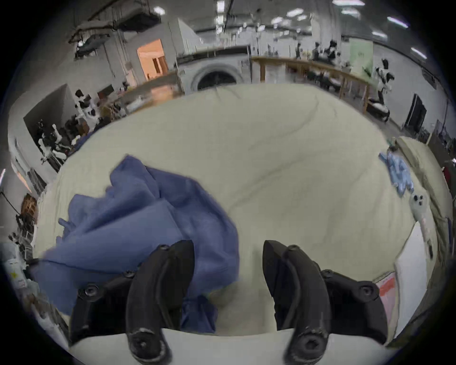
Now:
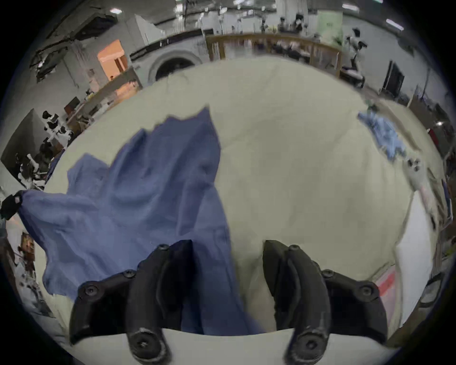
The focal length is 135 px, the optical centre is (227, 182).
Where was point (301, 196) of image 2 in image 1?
[332, 212]
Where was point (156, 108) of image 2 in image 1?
[216, 122]
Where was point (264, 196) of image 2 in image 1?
[310, 209]
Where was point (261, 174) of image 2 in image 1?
[308, 194]
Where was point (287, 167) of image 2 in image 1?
[324, 192]
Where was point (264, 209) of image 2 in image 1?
[310, 217]
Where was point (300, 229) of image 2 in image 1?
[330, 233]
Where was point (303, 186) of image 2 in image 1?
[333, 206]
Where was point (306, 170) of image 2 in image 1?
[335, 196]
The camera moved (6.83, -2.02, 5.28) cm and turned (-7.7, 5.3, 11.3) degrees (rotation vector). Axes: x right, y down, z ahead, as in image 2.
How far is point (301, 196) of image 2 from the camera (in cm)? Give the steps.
In image 1: (332, 212)
Lens distortion: too large to triangulate
Depth ≈ 11.6 cm
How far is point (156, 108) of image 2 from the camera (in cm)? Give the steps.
In image 1: (216, 122)
Lens distortion: too large to triangulate
Depth ≈ 25.1 cm
